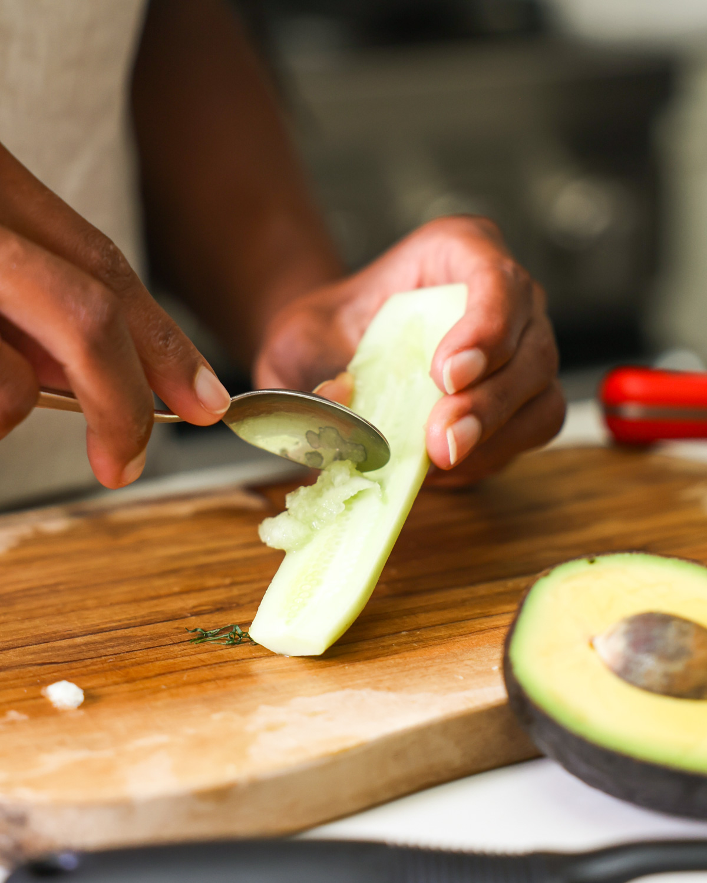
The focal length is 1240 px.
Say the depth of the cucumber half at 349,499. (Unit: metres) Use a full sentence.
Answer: In this image, the depth of the cucumber half at 349,499 is roughly 0.442 metres.
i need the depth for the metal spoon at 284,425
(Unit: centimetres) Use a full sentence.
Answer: From the lens, the metal spoon at 284,425 is about 43.6 centimetres away.
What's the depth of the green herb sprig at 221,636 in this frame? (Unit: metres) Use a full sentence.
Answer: The green herb sprig at 221,636 is at a depth of 0.416 metres.
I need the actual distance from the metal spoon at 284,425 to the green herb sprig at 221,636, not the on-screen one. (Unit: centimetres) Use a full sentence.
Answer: The green herb sprig at 221,636 lies at a distance from the metal spoon at 284,425 of about 7.7 centimetres.
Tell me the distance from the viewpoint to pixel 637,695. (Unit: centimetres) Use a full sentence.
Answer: From the viewpoint of this photo, pixel 637,695 is 34.5 centimetres away.
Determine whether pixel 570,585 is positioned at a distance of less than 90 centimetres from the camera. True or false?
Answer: True
